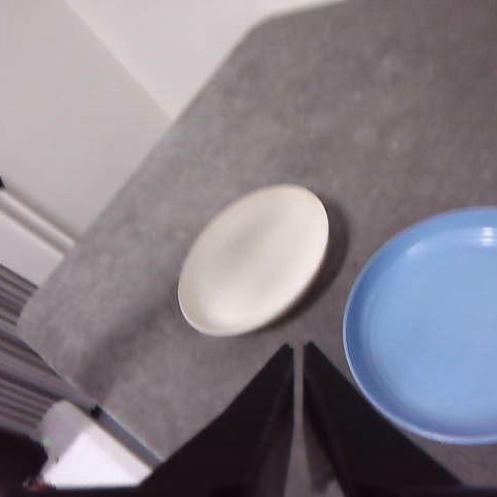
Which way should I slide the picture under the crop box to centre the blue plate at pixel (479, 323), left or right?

left

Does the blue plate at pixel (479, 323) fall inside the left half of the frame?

no

